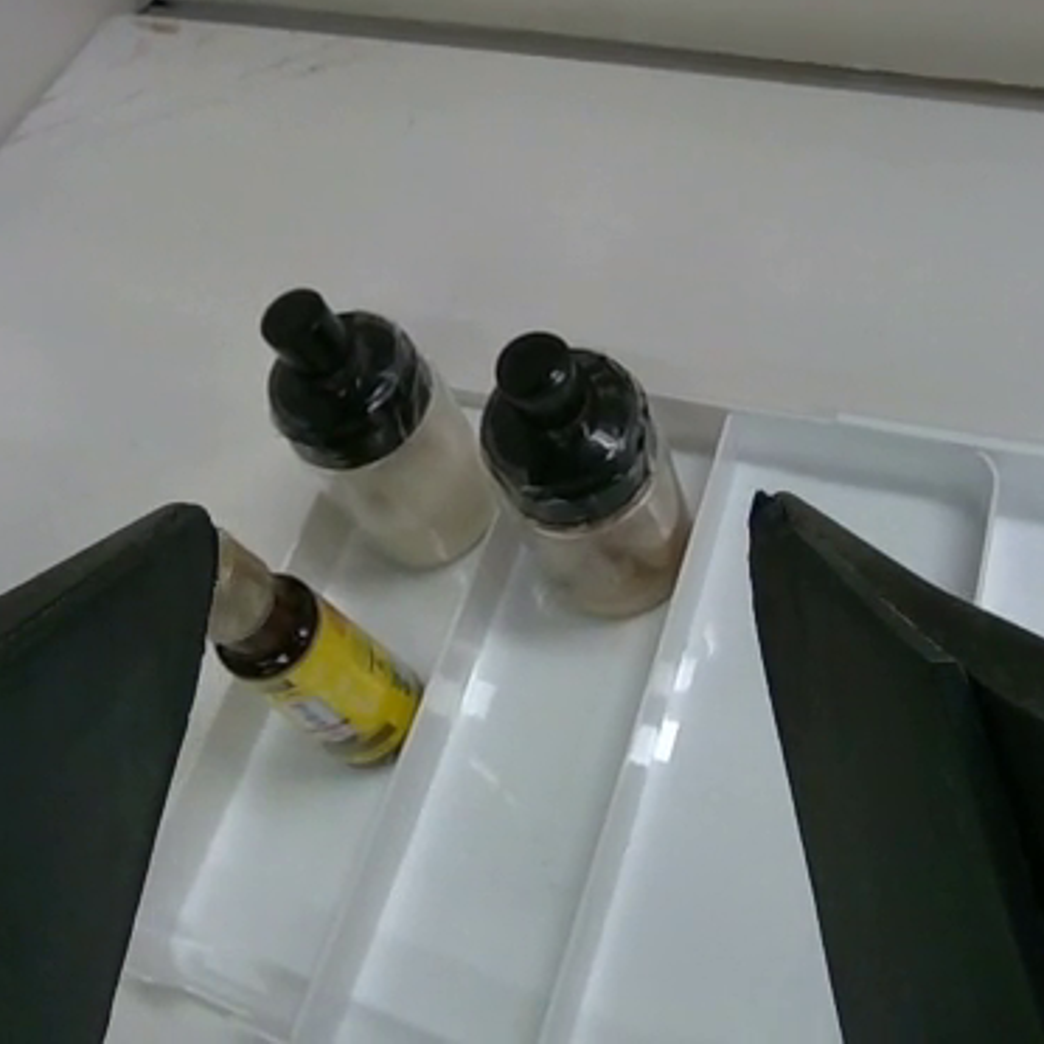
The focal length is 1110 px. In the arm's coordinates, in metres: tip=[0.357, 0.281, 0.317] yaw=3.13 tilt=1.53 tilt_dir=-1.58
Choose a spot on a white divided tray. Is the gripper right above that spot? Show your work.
White divided tray: pixel (573, 862)
Spot straight below the gripper: (728, 942)
Error right in the picture ~ -0.051 m
Error up in the picture ~ 0.029 m
Picture right, in the arm's axes = (cos(yaw), sin(yaw)) = (cos(3.13), sin(3.13)) = (-1.000, 0.012)
Picture up, in the arm's axes = (-sin(yaw), cos(yaw)) = (-0.012, -1.000)
Move = error right * picture right + error up * picture up = -0.051 * (-1.000, 0.012) + 0.029 * (-0.012, -1.000) = (0.051, -0.030) m
New position = tip + move = (0.357, 0.281) + (0.051, -0.030) = (0.408, 0.251) m
Distance to move = sqrt(0.051**2 + (-0.030)**2) = 0.059 m
Lined up (within 0.02 m)? 0.059 >= 0.02, so no
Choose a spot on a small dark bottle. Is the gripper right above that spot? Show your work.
Small dark bottle: pixel (573, 442)
Spot straight below the gripper: (728, 942)
Error right in the picture ~ -0.019 m
Error up in the picture ~ 0.126 m
Picture right, in the arm's axes = (cos(yaw), sin(yaw)) = (cos(3.13), sin(3.13)) = (-1.000, 0.012)
Picture up, in the arm's axes = (-sin(yaw), cos(yaw)) = (-0.012, -1.000)
Move = error right * picture right + error up * picture up = -0.019 * (-1.000, 0.012) + 0.126 * (-0.012, -1.000) = (0.017, -0.126) m
New position = tip + move = (0.357, 0.281) + (0.017, -0.126) = (0.374, 0.155) m
Distance to move = sqrt(0.017**2 + (-0.126)**2) = 0.127 m
Lined up (within 0.02 m)? 0.127 >= 0.02, so no
